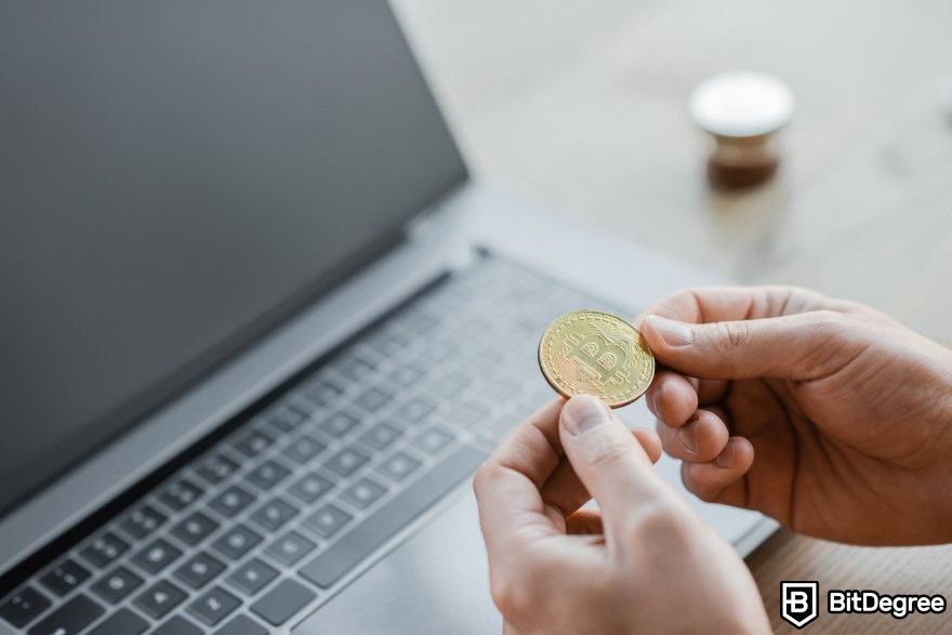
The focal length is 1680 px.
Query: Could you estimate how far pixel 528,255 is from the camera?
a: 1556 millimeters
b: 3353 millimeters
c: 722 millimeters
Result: c: 722 millimeters
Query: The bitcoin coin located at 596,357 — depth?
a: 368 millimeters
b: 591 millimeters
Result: b: 591 millimeters
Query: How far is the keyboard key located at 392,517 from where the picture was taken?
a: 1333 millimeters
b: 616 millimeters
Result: b: 616 millimeters
